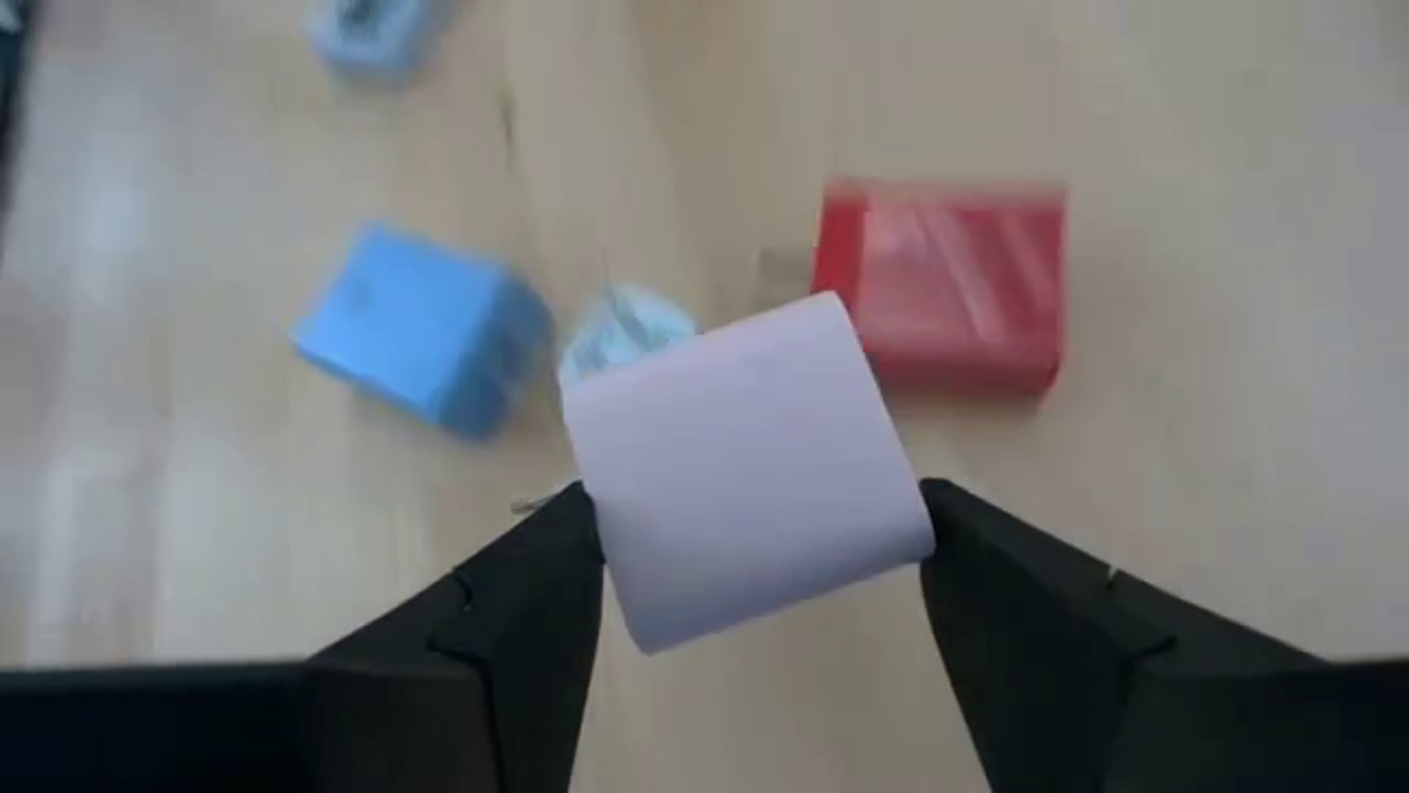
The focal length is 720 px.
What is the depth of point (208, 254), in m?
0.260
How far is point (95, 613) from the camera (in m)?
0.218
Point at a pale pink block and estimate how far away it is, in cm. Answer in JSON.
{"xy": [747, 472], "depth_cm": 9.7}
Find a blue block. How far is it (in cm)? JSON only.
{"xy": [421, 327], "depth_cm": 18.9}
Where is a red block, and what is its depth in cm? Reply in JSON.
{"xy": [943, 283], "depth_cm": 16.0}
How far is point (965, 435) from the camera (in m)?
0.173
